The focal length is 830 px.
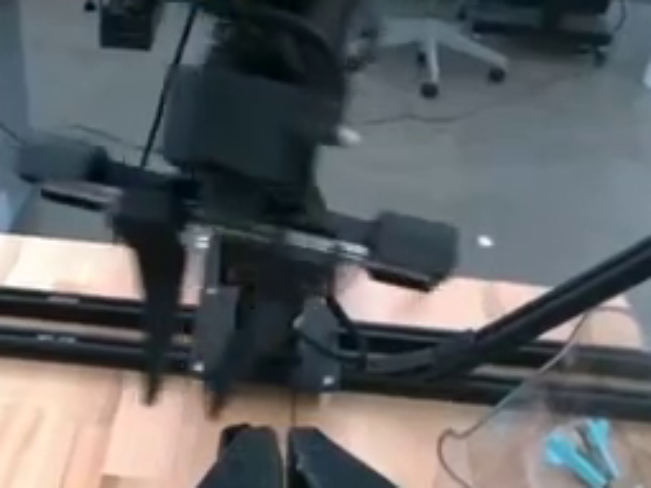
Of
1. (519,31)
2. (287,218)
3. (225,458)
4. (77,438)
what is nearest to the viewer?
(225,458)

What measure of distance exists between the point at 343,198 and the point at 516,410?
207.5cm

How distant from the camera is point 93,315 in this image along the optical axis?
0.720 meters

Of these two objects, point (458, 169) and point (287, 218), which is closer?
point (287, 218)

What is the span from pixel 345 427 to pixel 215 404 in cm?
10.8

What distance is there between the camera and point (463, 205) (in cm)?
273.7

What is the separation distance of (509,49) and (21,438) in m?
3.695

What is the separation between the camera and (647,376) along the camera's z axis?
2.373 feet

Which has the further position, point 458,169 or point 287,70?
point 458,169

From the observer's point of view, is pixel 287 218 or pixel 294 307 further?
pixel 294 307

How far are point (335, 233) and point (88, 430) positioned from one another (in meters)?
0.355

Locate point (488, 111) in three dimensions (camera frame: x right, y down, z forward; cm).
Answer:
(61.8, -50.7, 339.3)

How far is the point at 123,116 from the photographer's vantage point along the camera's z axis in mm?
2962

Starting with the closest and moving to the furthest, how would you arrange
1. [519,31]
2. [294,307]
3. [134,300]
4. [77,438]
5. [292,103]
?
1. [292,103]
2. [77,438]
3. [294,307]
4. [134,300]
5. [519,31]

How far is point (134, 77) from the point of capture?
10.654 feet

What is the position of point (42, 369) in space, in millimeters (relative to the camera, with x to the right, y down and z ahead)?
(-240, 105, 672)

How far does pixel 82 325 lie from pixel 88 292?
0.055 metres

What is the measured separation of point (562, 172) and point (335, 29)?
2.805 metres

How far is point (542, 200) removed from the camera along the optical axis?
2835mm

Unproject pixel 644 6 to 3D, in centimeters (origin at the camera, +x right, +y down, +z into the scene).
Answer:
(156.3, -116.8, 449.5)

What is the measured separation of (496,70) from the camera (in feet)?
12.209

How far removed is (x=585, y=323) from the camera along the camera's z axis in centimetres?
71.7

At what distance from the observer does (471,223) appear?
2.649m
